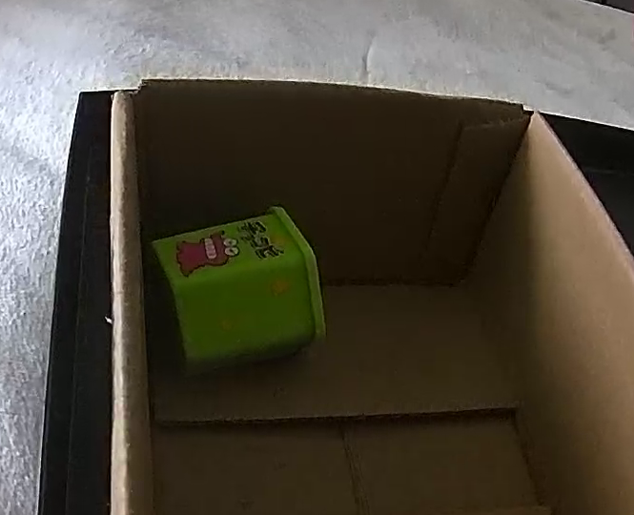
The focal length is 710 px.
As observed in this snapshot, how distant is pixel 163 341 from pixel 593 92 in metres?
0.433

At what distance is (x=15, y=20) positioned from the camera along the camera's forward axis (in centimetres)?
48.9

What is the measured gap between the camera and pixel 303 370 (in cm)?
24.4

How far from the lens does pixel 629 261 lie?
7.65 inches

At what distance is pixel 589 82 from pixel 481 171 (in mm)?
349

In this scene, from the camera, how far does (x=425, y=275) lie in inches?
11.12

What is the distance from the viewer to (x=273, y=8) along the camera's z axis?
540 mm

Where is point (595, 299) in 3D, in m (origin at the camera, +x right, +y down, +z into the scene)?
(0.087, 0.009, 0.209)

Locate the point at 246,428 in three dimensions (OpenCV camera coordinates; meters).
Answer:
(-0.023, 0.056, 0.227)

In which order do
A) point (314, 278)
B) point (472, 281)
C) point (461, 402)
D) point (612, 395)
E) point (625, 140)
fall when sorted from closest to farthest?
point (612, 395) → point (314, 278) → point (461, 402) → point (472, 281) → point (625, 140)

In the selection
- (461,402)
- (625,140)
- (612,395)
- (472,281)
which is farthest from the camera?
(625,140)

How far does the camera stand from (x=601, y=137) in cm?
40.0

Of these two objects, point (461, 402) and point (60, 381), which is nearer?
point (60, 381)

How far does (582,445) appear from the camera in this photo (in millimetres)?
210

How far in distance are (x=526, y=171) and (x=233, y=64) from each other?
0.267m

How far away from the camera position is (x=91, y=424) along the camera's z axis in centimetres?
21.5

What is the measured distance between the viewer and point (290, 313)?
0.223m

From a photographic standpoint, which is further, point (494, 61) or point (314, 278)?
point (494, 61)

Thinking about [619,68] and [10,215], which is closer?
[10,215]

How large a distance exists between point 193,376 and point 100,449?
0.135 feet

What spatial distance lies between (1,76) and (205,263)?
0.293m

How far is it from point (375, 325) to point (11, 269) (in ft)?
0.500

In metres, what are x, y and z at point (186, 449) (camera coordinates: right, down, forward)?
(-0.041, 0.061, 0.218)
